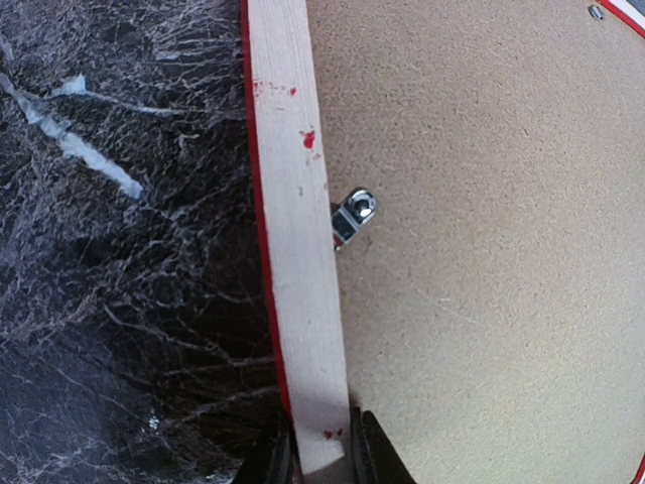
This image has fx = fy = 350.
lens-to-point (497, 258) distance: 0.105 metres
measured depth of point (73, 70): 0.078 metres
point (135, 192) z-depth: 0.086 metres
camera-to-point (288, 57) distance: 0.085 metres
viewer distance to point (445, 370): 0.104 metres
